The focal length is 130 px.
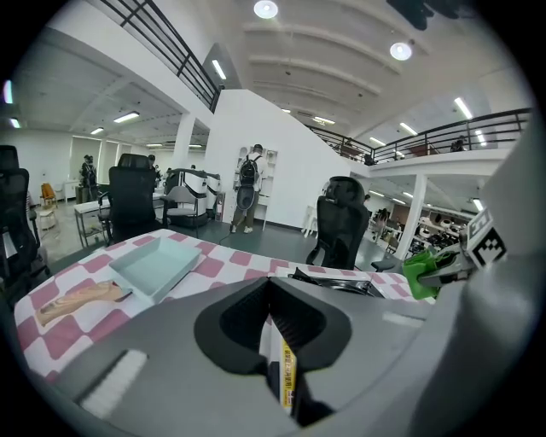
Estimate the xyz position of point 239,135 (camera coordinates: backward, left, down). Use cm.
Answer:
(-284.5, 74.5, -201.8)

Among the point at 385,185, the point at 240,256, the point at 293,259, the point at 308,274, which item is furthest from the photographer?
the point at 385,185

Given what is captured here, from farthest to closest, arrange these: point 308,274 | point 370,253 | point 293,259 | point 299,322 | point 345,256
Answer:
point 370,253 > point 293,259 > point 345,256 > point 308,274 > point 299,322

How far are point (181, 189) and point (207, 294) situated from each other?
2310 mm

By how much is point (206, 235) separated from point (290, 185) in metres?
2.16

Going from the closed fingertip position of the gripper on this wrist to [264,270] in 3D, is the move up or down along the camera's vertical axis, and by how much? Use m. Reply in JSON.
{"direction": "down", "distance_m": 0.114}

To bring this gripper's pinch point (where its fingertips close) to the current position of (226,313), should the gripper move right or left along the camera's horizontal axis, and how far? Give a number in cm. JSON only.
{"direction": "left", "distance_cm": 3.0}

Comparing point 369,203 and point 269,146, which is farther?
point 369,203

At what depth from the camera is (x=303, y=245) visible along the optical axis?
248.5 centimetres

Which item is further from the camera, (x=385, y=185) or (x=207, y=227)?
(x=385, y=185)

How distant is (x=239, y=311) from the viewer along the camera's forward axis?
0.07 meters

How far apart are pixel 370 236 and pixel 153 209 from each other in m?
5.95

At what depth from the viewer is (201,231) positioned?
2.14m

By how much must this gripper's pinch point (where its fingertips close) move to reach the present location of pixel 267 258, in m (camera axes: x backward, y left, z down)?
(-0.340, 0.015, 0.099)

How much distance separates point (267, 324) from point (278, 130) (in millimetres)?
3484

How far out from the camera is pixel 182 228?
6.599 feet

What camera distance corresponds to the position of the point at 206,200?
8.246 feet

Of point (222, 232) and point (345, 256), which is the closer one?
point (345, 256)

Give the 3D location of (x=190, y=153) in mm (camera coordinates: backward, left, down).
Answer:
(-3798, 2736, -2196)

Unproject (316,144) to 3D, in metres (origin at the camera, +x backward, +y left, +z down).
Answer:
(-2.852, -1.168, -1.785)

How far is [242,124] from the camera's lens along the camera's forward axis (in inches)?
109.76

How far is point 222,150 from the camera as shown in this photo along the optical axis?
2.94 m

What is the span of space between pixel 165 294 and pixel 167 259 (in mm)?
136

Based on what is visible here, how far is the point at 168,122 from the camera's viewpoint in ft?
8.26

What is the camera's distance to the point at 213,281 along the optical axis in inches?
11.02

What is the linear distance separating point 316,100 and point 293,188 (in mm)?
4535

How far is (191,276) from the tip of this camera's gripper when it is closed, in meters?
0.28
